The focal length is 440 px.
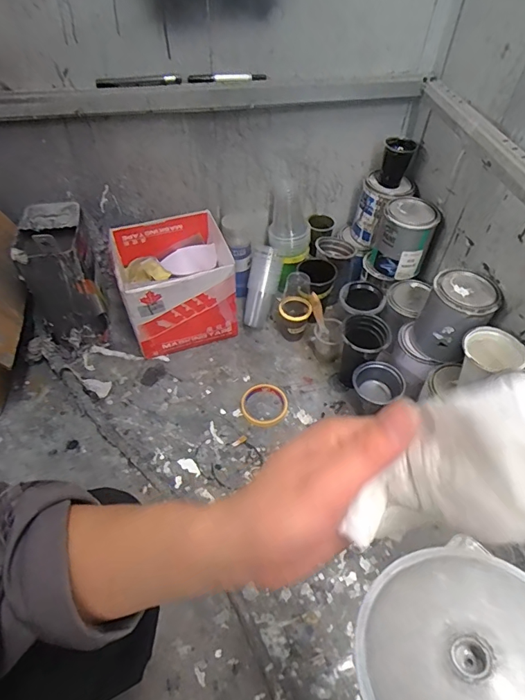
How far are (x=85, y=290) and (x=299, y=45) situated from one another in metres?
0.590

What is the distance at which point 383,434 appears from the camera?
0.214 metres

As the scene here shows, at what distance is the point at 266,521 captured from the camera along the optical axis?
0.222m

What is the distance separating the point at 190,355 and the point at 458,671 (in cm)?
83.5

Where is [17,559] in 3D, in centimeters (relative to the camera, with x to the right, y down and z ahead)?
(-16.2, 13.9, 29.1)

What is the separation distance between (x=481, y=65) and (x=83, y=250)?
2.542 ft

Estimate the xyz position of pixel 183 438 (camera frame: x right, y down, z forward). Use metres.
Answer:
(-0.155, 0.172, 0.853)

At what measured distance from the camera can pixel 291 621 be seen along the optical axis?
65.7cm

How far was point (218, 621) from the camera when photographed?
653mm

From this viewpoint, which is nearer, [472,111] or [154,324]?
[472,111]

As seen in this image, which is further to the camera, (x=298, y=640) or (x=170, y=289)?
(x=170, y=289)

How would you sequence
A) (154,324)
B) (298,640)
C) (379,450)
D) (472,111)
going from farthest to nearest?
(154,324) → (472,111) → (298,640) → (379,450)

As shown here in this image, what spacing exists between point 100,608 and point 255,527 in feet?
0.491

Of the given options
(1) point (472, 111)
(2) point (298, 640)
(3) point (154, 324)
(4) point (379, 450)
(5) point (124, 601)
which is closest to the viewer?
(4) point (379, 450)

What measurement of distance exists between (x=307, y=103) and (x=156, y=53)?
0.309 metres

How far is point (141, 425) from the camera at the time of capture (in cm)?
86.9

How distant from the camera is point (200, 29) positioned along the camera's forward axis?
0.731 metres

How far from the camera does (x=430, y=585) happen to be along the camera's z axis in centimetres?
21.1

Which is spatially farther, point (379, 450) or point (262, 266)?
point (262, 266)

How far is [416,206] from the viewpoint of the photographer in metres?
0.873

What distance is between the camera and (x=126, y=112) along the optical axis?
773 millimetres

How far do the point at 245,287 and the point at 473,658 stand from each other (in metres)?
0.897

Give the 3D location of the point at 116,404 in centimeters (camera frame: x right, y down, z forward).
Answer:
(-30.1, 11.2, 90.3)
